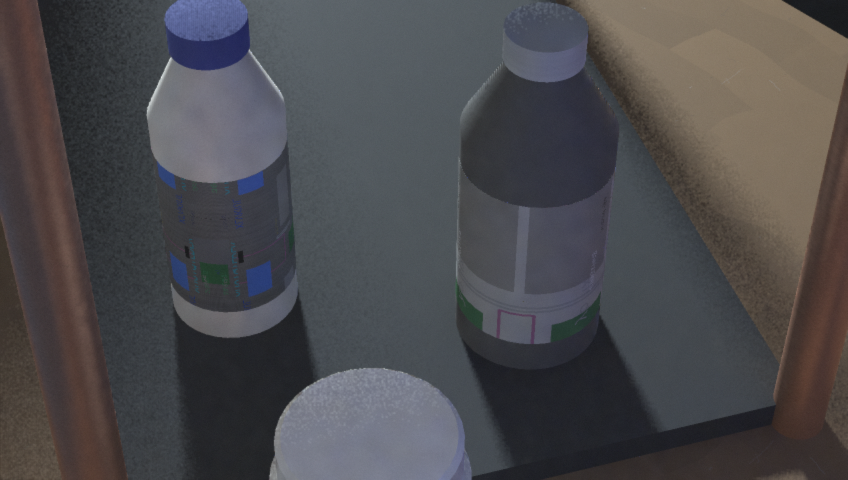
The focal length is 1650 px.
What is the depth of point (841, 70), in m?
0.826
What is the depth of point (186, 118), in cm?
60.4
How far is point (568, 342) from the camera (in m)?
0.657
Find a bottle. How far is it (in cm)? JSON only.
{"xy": [534, 196], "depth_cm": 59.9}
